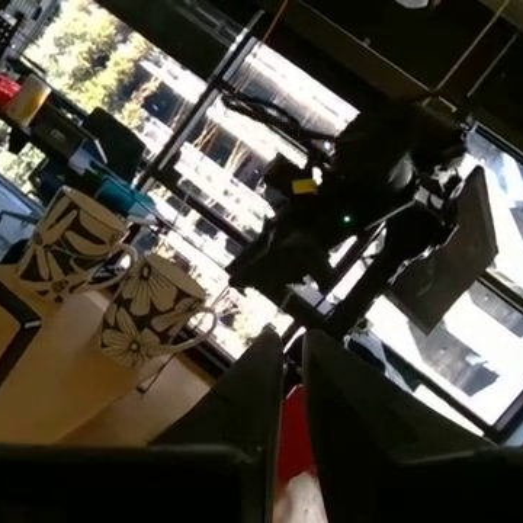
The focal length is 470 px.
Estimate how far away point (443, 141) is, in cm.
44.3
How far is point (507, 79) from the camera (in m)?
2.840
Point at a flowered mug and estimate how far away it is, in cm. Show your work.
Pixel: (74, 244)
Opposite edges: (52, 300), (107, 209)
Size in the image = sqrt((107 - 52)^2 + (300 - 209)^2) = 106 px
Actual size ≈ 11.3 cm
Distance from the camera = focal length * actual size / size in the image = 470 * 11.3 / 106 = 50.1 cm
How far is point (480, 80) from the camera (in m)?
2.872
